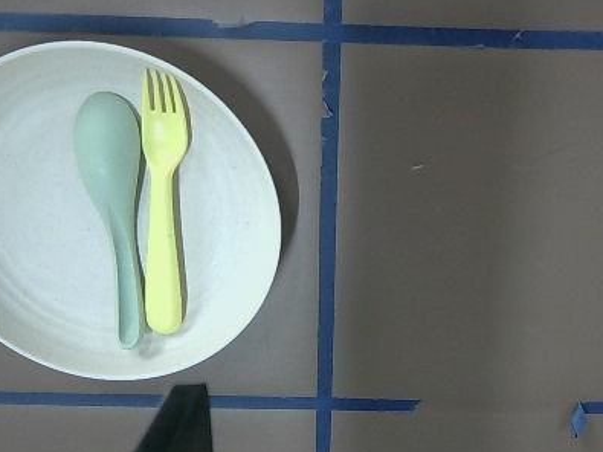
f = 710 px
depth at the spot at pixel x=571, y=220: 41 cm
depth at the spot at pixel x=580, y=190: 40 cm
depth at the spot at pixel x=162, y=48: 40 cm
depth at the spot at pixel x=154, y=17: 39 cm
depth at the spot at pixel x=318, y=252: 43 cm
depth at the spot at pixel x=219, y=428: 48 cm
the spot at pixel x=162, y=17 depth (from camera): 39 cm
